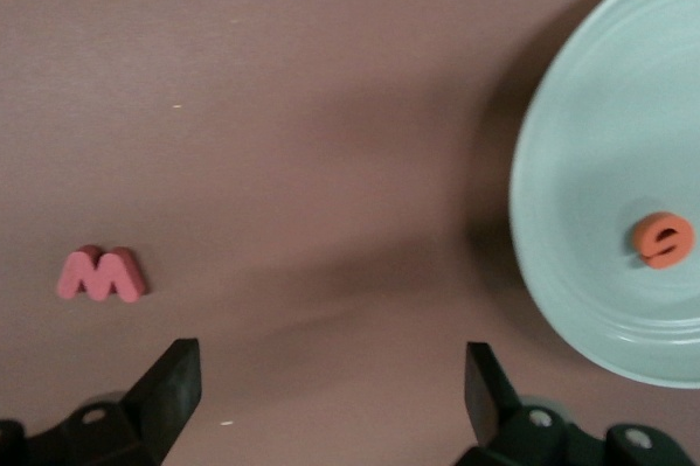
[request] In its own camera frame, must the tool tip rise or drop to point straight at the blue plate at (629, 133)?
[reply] up
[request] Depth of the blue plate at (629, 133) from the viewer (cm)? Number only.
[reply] 20.2
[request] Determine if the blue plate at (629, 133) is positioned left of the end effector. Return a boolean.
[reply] False
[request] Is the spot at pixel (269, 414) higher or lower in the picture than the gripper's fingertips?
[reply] Lower
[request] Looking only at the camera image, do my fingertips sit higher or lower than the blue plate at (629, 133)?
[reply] Lower
